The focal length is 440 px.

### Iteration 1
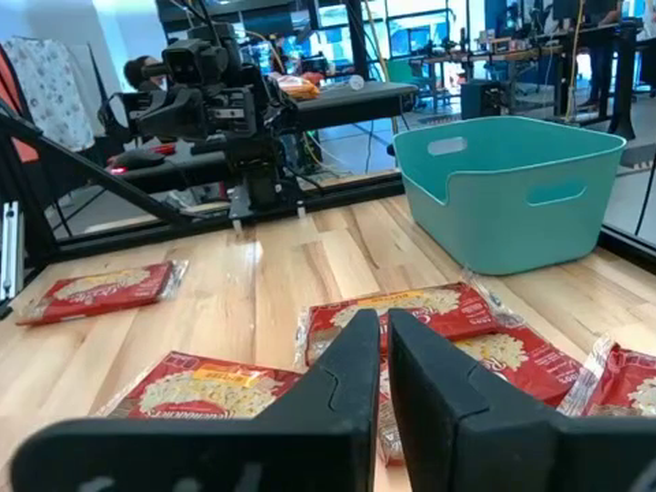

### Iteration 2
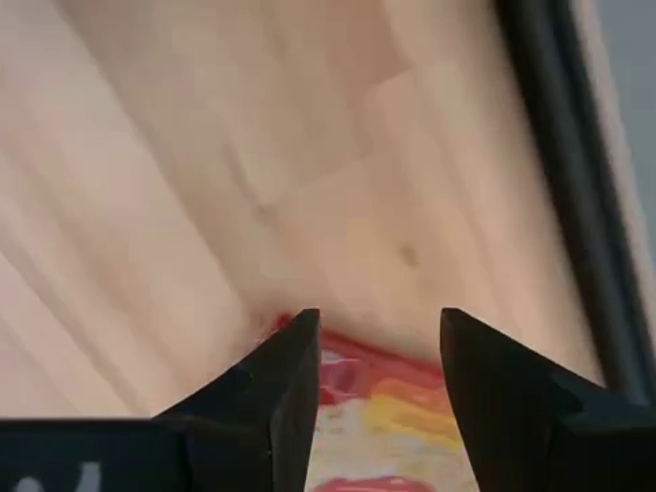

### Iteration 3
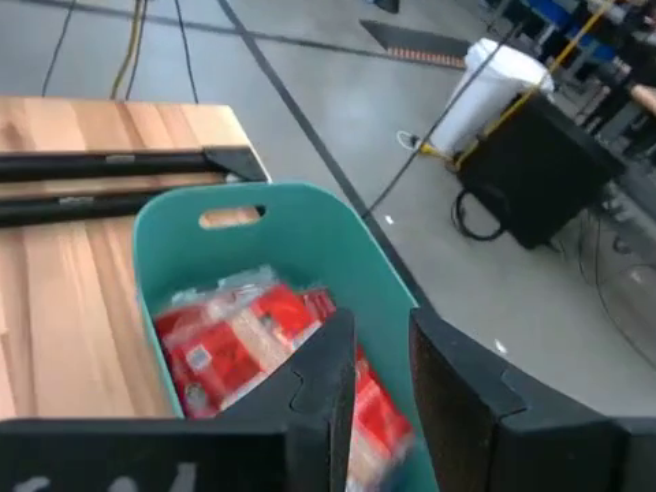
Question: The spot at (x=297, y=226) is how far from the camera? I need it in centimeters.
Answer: About 41.2 cm.

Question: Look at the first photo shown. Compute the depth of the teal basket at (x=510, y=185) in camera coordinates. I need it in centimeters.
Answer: Somewhere near 40.2 cm.

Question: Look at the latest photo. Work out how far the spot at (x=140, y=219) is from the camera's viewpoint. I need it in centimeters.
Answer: The spot at (x=140, y=219) sits about 30.0 cm away.

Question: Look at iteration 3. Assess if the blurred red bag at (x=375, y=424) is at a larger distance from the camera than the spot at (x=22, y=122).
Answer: No

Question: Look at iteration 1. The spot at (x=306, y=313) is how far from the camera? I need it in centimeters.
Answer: I'd estimate 45.3 cm.

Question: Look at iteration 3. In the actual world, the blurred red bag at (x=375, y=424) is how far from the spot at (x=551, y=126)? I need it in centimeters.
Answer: About 203.0 cm apart.

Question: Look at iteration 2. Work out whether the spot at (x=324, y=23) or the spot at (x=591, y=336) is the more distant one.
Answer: The spot at (x=591, y=336) is deeper.

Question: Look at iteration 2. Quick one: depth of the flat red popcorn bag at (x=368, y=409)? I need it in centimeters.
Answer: 17.1 cm or so.

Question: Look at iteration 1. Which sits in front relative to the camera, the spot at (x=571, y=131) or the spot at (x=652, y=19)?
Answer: The spot at (x=571, y=131) is nearer.

